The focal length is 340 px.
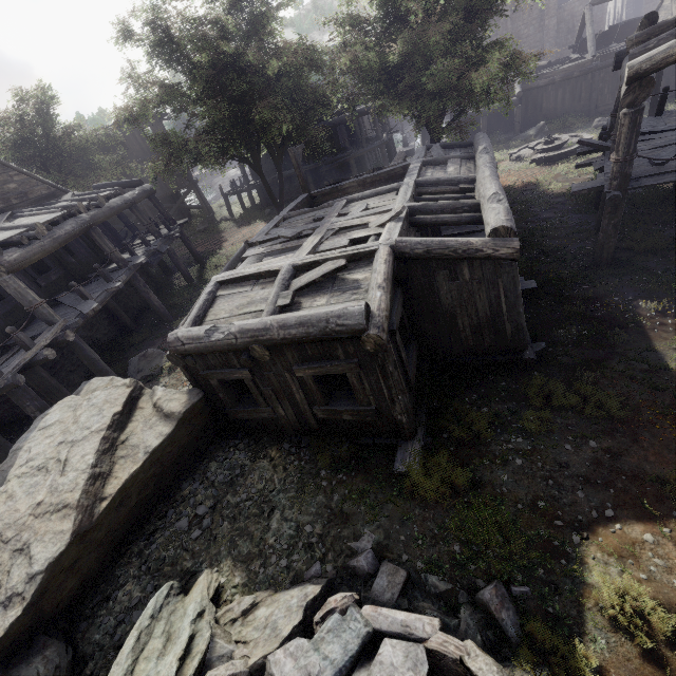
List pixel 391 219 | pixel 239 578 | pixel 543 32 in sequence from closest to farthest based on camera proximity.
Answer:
pixel 239 578 < pixel 391 219 < pixel 543 32

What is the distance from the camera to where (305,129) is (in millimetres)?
20500

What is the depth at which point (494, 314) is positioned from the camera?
7203 millimetres

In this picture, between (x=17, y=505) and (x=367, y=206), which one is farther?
(x=367, y=206)

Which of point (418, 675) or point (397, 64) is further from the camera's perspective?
point (397, 64)

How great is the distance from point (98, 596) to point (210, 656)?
3072 millimetres

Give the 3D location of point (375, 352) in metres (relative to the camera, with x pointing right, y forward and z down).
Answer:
(0.63, 5.64, 0.24)

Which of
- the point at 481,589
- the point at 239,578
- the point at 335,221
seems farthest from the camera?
the point at 335,221

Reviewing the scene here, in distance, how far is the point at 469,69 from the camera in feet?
38.3

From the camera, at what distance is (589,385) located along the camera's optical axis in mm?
6812

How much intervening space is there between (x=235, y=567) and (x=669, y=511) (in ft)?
22.1

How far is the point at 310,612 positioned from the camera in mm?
4672

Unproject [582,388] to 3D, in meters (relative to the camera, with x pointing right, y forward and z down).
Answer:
(4.80, 6.63, 0.98)

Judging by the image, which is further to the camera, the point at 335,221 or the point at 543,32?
the point at 543,32

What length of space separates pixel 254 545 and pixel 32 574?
3147 millimetres

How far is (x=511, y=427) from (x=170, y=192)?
109 ft

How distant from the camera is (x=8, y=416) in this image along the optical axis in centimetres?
1166

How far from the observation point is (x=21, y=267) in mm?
9836

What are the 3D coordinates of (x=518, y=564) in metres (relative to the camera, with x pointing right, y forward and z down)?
(2.52, 4.73, 3.17)

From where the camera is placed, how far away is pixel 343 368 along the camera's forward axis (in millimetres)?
6016

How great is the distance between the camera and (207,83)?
15203 millimetres

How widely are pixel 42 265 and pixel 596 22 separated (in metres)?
61.2

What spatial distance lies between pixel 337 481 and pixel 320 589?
196cm
